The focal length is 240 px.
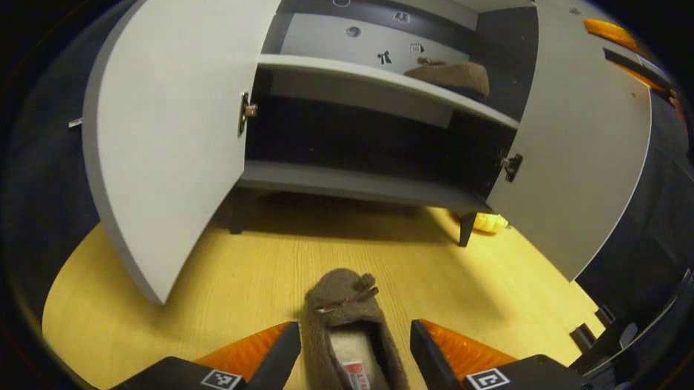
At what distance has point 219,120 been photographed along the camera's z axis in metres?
0.20

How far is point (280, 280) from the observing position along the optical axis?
31.2cm

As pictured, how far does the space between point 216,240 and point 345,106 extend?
469mm

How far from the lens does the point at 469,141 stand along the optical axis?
0.50m

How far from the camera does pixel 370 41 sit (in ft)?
1.56

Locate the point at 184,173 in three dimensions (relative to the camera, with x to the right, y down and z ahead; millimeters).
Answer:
(-126, -22, 152)

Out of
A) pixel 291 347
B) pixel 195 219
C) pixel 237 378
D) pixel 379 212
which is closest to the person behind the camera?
pixel 237 378

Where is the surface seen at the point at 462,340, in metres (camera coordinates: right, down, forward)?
(0.064, 0.090, 0.095)

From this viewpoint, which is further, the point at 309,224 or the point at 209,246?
the point at 309,224

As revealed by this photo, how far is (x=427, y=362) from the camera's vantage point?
0.09 metres

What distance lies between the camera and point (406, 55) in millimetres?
503

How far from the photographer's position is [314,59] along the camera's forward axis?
0.25m

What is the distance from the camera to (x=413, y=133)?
619 millimetres

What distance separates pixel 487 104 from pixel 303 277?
56.5 cm

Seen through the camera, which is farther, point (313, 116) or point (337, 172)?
point (313, 116)

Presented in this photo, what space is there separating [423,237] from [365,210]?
0.15m

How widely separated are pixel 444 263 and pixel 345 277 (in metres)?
0.24
